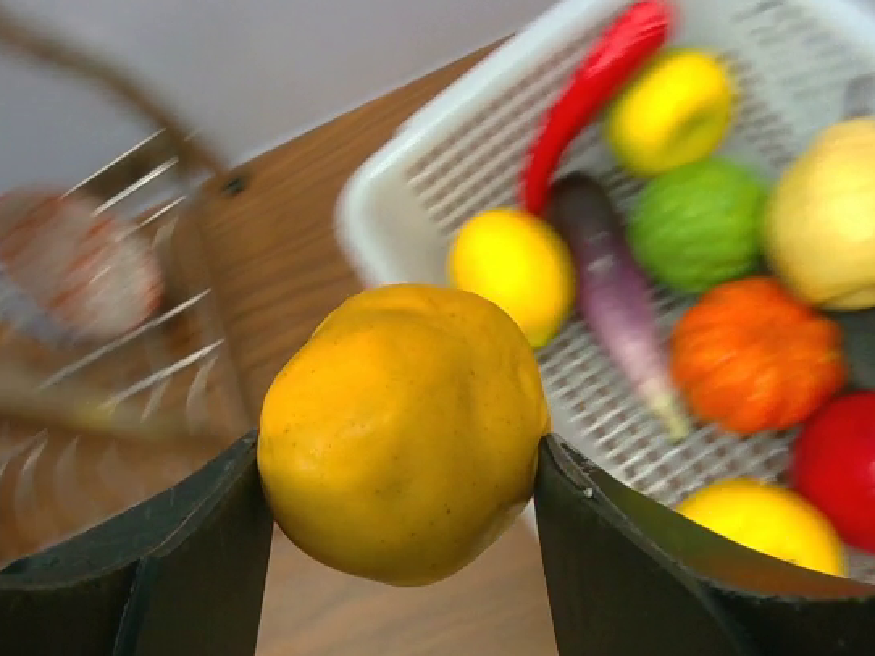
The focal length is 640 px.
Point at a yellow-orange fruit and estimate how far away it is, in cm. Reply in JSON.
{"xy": [402, 432], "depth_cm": 11.2}
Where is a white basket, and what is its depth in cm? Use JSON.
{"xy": [415, 165], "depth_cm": 35.9}
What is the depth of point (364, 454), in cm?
11.0
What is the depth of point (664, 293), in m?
0.38
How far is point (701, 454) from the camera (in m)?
0.35
